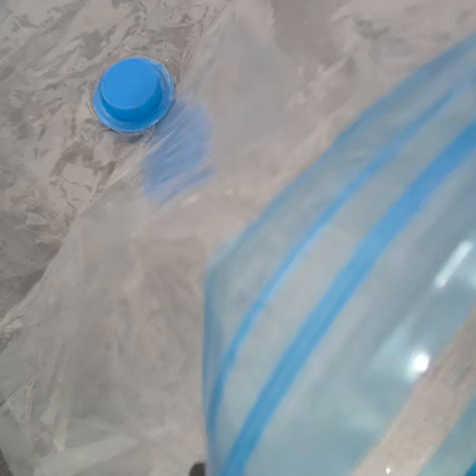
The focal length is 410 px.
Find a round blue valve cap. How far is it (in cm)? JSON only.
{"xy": [135, 86], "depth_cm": 24.2}
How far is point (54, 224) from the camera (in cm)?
23.6
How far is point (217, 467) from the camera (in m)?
0.21
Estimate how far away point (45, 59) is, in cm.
26.7
